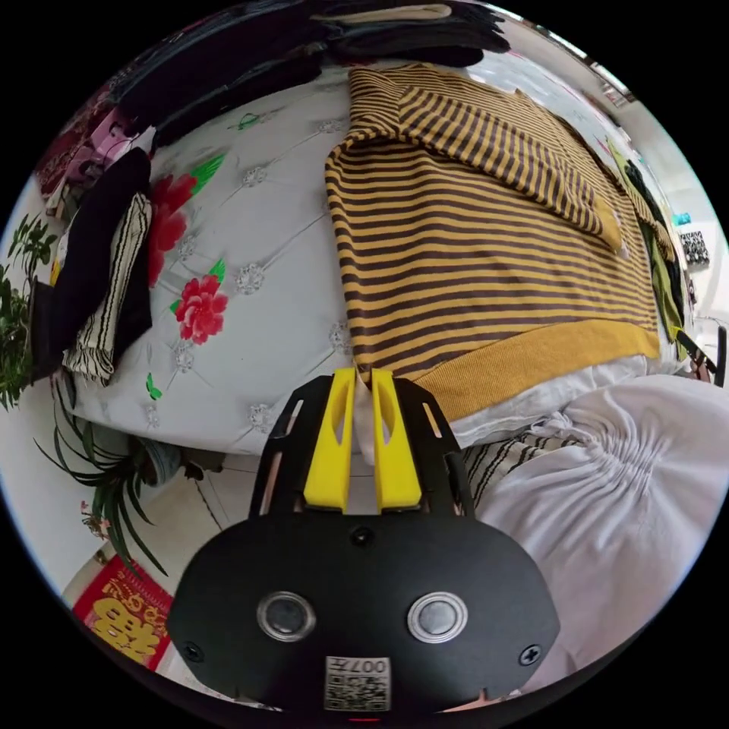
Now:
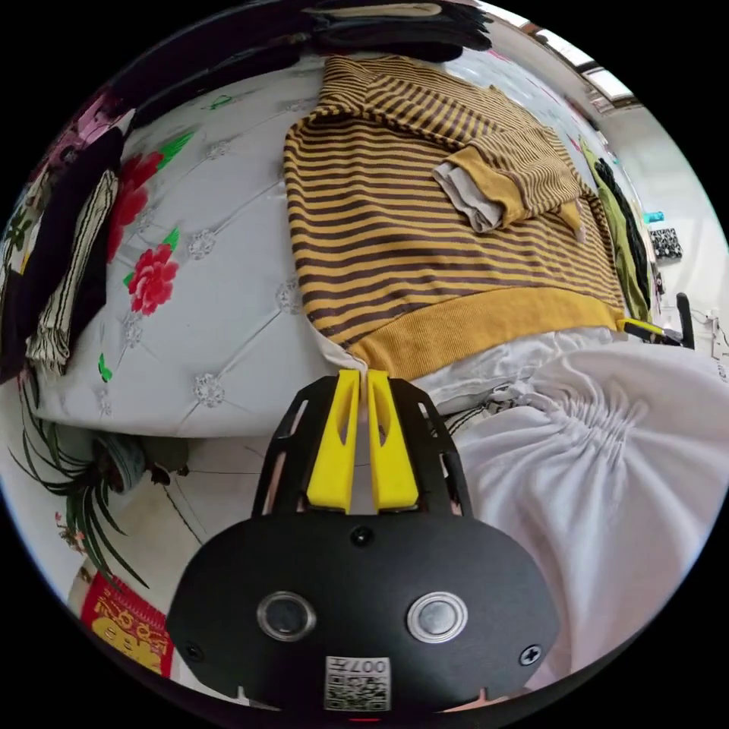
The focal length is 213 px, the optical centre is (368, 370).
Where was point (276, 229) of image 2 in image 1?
[327, 269]
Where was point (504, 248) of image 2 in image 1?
[545, 282]
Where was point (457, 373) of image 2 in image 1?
[494, 413]
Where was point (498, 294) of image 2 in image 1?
[538, 333]
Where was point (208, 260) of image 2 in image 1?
[258, 296]
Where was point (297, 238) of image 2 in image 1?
[347, 280]
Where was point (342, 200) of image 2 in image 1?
[390, 240]
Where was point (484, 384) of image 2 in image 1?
[521, 421]
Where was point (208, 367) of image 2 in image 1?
[262, 398]
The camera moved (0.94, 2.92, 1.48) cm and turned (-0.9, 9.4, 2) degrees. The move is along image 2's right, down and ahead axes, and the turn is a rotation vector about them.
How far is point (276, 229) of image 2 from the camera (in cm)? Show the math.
In image 1: (327, 269)
Lens distortion: too large to triangulate
Estimated depth ~ 15.0 cm
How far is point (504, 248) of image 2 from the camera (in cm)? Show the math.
In image 1: (545, 282)
Lens distortion: too large to triangulate
Estimated depth ~ 17.8 cm
